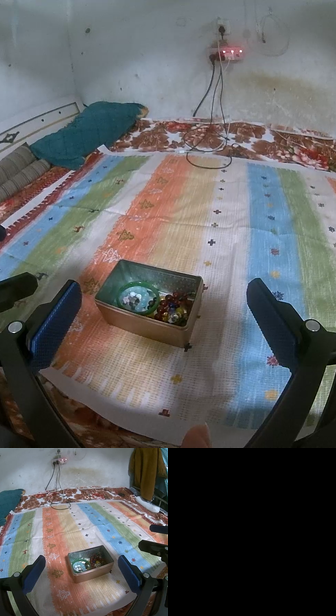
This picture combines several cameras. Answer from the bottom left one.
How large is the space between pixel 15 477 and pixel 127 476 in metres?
1.666

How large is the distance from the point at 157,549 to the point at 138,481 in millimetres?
1425

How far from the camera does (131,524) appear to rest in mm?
599

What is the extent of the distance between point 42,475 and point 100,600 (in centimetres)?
121.8

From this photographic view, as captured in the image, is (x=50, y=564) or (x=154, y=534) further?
(x=154, y=534)

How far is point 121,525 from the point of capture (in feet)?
1.893

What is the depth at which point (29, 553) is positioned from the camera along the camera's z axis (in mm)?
348

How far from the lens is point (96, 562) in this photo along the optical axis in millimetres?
347

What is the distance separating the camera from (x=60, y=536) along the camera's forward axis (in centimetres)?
46.3

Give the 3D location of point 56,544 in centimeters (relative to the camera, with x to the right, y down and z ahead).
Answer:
(-13.1, 5.8, 41.2)

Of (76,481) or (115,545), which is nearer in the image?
(115,545)

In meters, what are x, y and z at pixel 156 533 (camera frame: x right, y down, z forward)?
(0.539, 0.014, 0.513)

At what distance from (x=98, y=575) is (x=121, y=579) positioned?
9.3cm

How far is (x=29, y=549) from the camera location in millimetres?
366

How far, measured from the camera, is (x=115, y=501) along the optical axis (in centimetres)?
95.6

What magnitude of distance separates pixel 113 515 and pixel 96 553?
446 millimetres

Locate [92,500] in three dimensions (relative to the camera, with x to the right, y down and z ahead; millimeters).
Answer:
(98, -341, 929)

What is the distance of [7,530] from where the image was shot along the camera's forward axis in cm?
45.9

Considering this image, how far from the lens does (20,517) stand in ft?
1.943

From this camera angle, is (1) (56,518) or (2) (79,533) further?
(1) (56,518)

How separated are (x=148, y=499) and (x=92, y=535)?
1.053 m

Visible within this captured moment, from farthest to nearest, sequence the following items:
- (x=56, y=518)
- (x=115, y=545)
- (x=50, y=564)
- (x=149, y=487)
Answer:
(x=149, y=487) → (x=56, y=518) → (x=115, y=545) → (x=50, y=564)

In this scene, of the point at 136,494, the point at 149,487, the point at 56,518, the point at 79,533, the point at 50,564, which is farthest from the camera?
the point at 136,494
